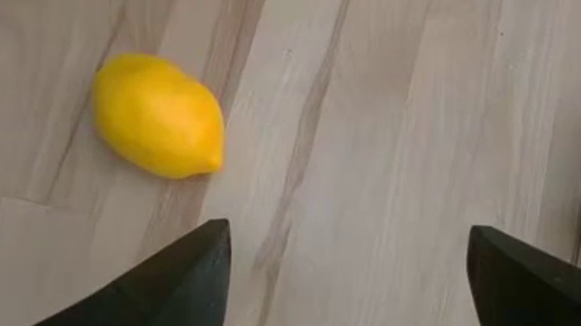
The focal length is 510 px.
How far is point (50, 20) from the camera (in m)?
0.263
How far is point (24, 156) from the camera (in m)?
0.249
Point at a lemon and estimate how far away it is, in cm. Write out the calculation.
Location: (159, 115)
Endpoints: (95, 116), (222, 116)
Span in the image = 222 - 95 = 127 px
Real span ≈ 5.6 cm
Distance = focal length * real span / span in the image = 510 * 5.6 / 127 = 22.5 cm
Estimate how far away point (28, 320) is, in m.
0.237
